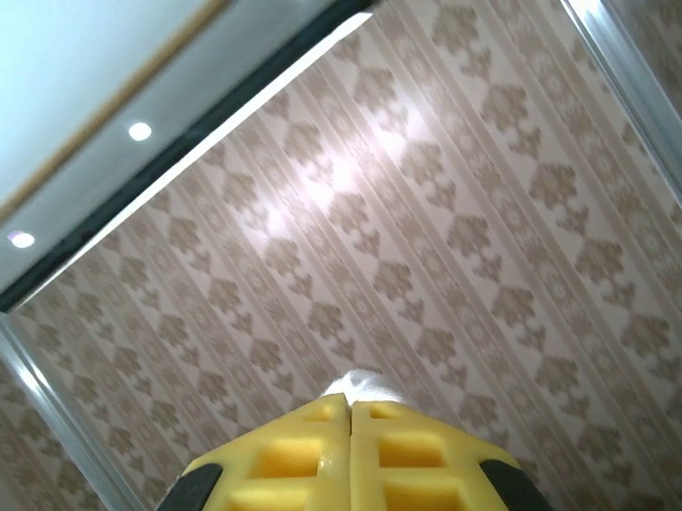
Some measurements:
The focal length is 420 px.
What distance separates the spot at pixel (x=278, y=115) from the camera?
Around 0.679 metres.
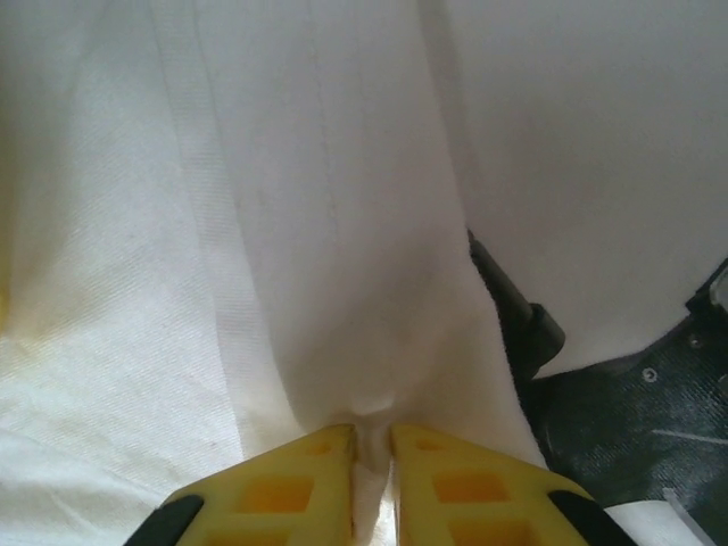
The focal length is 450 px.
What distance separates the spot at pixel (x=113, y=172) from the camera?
Around 0.086 metres.
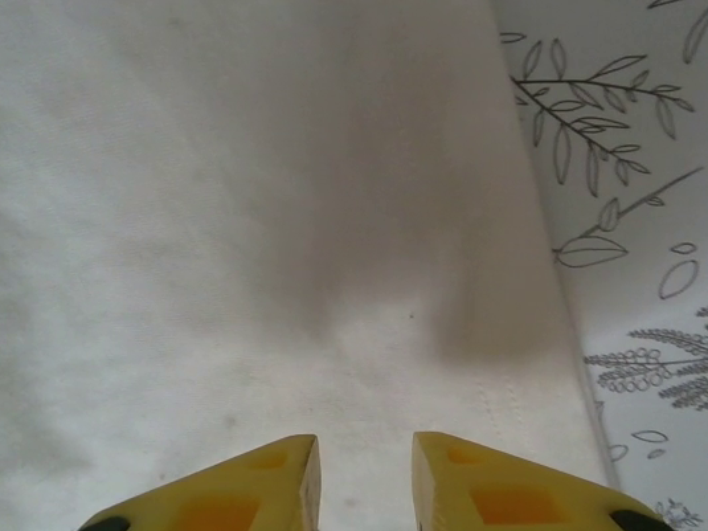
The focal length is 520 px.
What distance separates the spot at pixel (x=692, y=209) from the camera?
Around 0.091 metres.
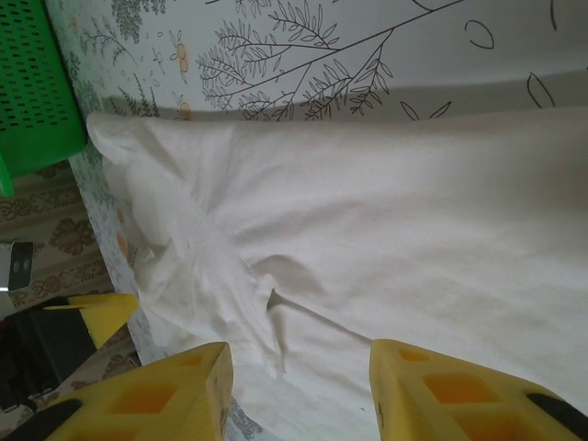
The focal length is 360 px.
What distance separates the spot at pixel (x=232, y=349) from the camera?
Around 0.255 metres.
